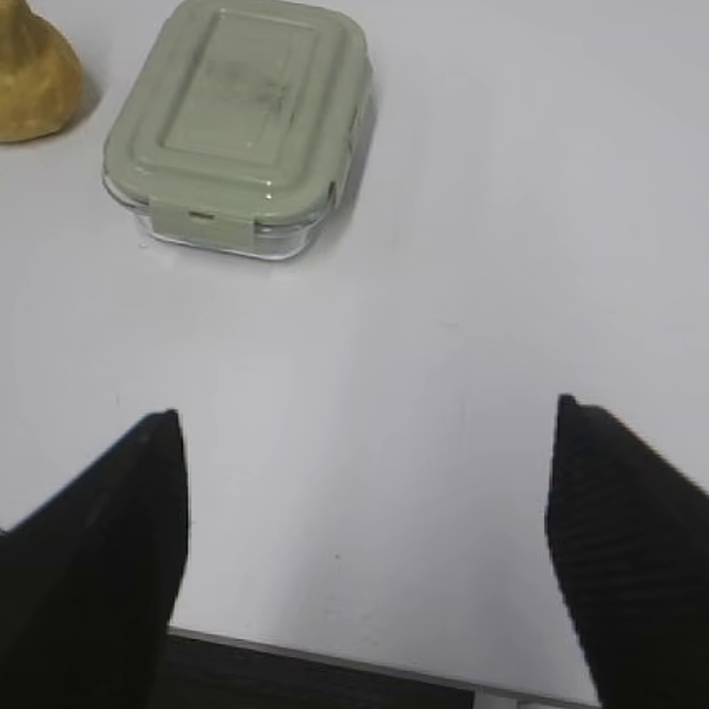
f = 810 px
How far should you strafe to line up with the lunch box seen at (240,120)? Left: 2.2 inches.
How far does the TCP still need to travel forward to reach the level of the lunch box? 11.0 inches.
